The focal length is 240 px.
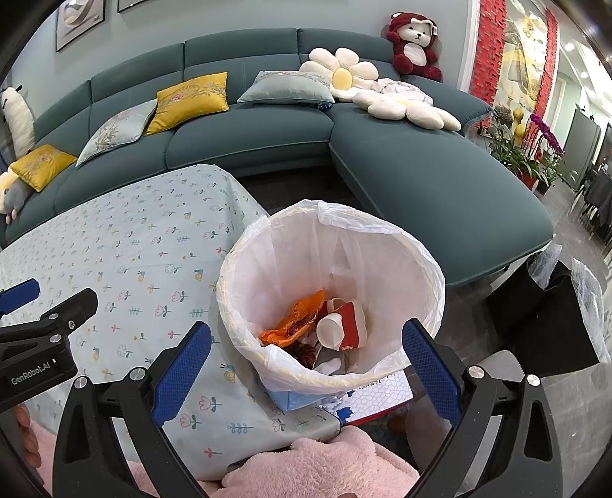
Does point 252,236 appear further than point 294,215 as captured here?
No

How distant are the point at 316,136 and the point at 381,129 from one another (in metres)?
0.268

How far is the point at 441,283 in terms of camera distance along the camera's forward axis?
24.8 cm

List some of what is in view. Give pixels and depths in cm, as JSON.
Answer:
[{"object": "orange wrapper", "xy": [293, 322], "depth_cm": 39.8}, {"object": "bin", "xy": [428, 268], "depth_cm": 26.7}, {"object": "red-and-white cup", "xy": [342, 326], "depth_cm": 36.3}]

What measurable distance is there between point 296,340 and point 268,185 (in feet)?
3.212

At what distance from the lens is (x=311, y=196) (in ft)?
3.729

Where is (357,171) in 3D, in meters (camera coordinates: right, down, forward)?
(0.159, -0.274, 0.706)

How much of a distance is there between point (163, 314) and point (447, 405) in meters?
0.289

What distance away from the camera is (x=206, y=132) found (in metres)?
0.784

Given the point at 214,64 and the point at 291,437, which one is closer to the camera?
the point at 291,437

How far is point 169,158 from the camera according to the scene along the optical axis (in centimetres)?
76.1

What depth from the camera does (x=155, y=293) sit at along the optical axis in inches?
10.34

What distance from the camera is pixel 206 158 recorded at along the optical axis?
80.2 cm

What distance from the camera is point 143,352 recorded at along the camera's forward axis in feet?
0.685

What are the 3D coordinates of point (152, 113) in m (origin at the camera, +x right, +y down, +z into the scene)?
(-0.818, -0.762, 0.878)

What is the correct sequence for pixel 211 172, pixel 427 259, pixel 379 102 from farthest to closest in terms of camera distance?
1. pixel 379 102
2. pixel 211 172
3. pixel 427 259

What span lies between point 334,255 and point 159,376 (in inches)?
13.12

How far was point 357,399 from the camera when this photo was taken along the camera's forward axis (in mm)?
389
